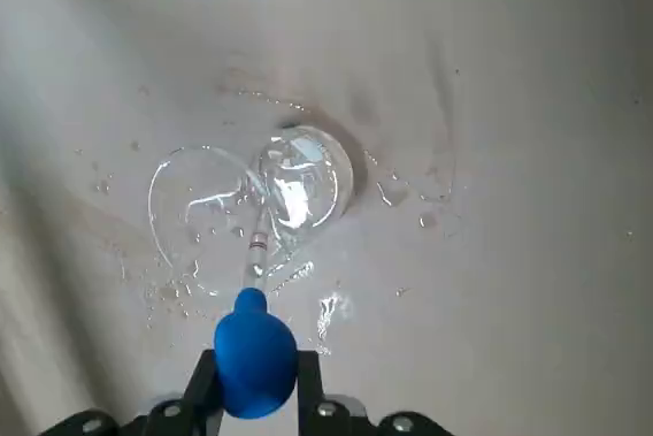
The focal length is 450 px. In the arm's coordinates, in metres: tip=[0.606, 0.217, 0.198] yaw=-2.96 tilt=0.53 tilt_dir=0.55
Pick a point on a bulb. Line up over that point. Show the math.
Bulb: at (255, 358)
Where the gripper would land: (408, 220)
Offset right in the picture ≈ 0.007 m (measured in the arm's xy plane; from this camera angle, the point appears left of the landing spot)
Offset up in the picture ≈ 0.017 m (measured in the arm's xy plane; from this camera angle, the point appears below the landing spot)
Picture right, in the arm's axes = (cos(yaw), sin(yaw)) = (cos(-2.96), sin(-2.96)) = (-0.984, -0.181)
Picture up, in the arm's axes = (-sin(yaw), cos(yaw)) = (0.181, -0.984)
Move = offset right · picture right + offset up · picture up = 0.007 · (-0.984, -0.181) + 0.017 · (0.181, -0.984) = (-0.004, -0.018) m
New position = tip + move = (0.606, 0.217) + (-0.004, -0.018) = (0.602, 0.199) m
Length of the move = √((-0.004)² + (-0.018)²) = 0.018 m
Already lined up (within 0.02 m)? 0.018 < 0.02, so yes
